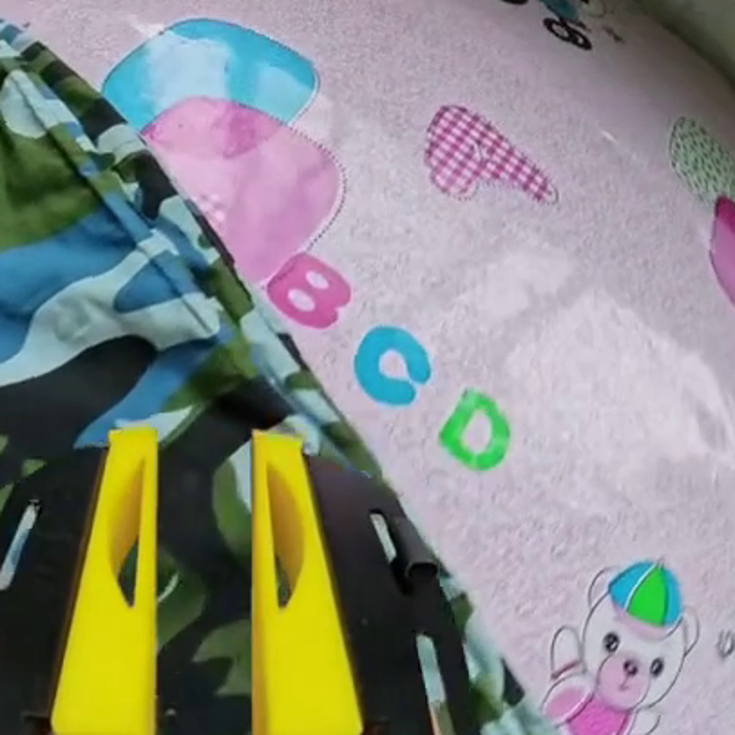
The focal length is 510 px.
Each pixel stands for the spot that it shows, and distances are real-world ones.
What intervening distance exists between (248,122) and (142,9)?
0.498 ft

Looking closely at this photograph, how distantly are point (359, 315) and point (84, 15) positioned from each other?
1.048 ft

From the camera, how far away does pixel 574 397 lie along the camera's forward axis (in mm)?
301

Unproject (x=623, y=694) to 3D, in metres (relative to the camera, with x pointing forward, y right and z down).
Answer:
(0.263, 0.173, 0.186)

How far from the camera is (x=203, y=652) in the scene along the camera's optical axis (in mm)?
196

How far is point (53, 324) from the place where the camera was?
21.7cm

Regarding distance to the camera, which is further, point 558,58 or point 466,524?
point 558,58

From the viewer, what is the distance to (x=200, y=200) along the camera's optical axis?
27.3 cm

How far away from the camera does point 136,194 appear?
24.8 cm

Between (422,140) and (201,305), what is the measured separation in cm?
19.4

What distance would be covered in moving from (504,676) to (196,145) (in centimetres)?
34.1

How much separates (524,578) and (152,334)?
23.0 centimetres

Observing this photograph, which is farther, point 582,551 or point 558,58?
point 558,58

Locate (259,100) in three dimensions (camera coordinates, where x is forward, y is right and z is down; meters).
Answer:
(0.307, -0.060, -0.175)

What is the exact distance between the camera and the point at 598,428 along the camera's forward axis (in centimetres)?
30.0

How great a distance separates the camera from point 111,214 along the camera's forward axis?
0.23 meters

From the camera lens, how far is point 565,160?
1.170 feet

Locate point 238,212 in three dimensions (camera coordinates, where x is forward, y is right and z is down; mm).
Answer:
(277, -69, -89)

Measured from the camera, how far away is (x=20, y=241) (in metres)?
0.23

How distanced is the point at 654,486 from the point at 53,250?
1.232ft

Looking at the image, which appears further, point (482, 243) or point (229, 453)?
point (482, 243)
